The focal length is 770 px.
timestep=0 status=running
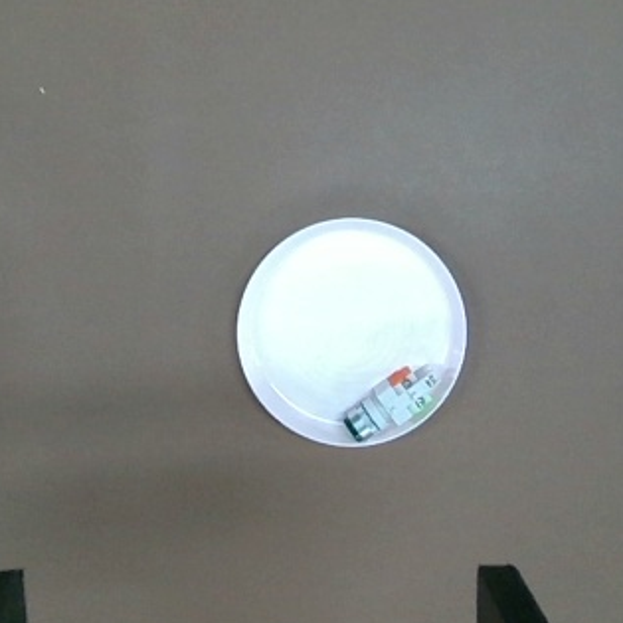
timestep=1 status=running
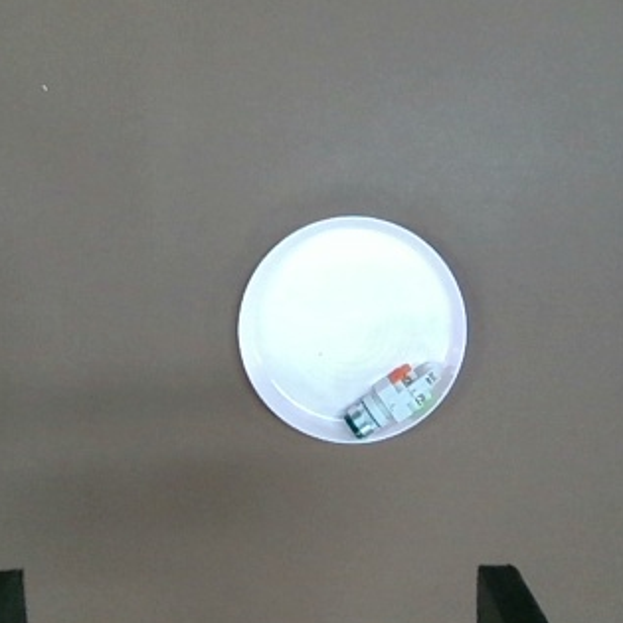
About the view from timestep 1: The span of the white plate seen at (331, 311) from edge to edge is 0.184m.
